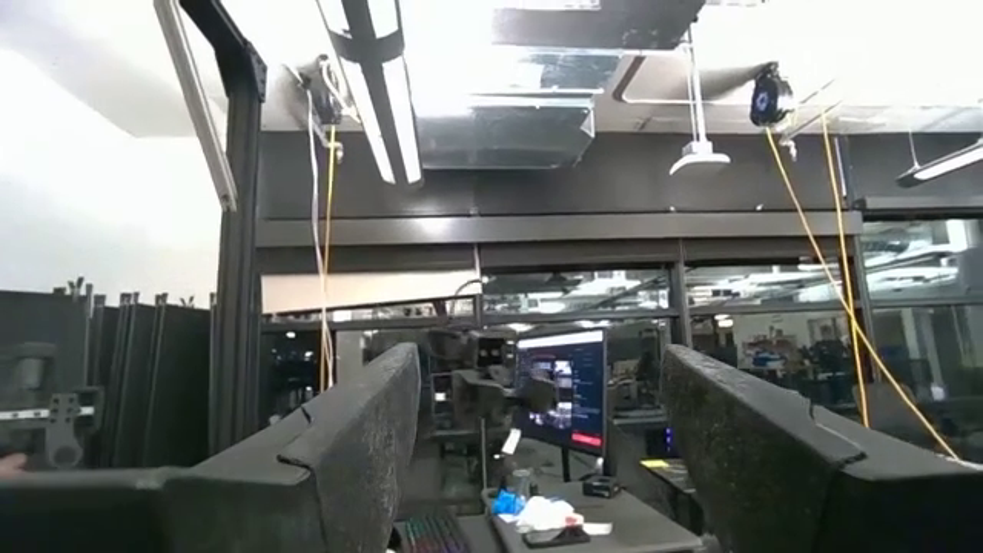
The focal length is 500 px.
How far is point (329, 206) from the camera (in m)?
3.50
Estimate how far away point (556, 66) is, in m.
2.35
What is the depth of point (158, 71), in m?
2.63
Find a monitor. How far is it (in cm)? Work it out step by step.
Position in the image: (561, 358)
Opposite edges: (558, 445), (561, 336)
Apparent size = √((561 − 558)² + (445 − 336)²) = 109 px
Actual size ≈ 30.0 cm
Depth = focal length × actual size / apparent size = 500 × 30.0 / 109 = 137.6 cm
